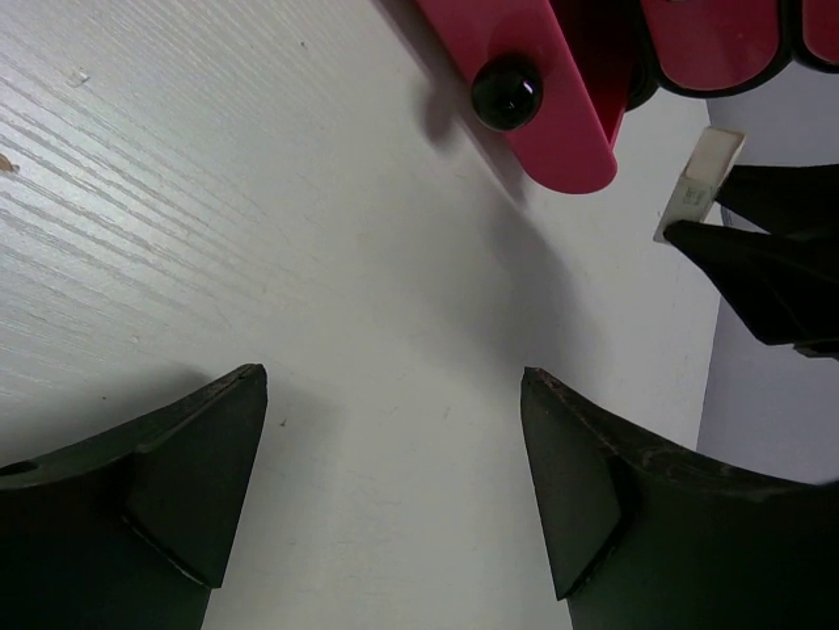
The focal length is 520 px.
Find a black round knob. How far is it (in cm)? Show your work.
Location: (507, 84)
Edge pixels: (474, 109), (539, 77)
Apparent size = sqrt((539 - 474)^2 + (109 - 77)^2) = 72 px
Real size: about 2.9 cm
Distance from the camera = focal length * real size / apparent size = 520 * 2.9 / 72 = 20.9 cm
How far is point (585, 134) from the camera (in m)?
0.240
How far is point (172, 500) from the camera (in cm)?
9.3
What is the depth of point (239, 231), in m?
0.165
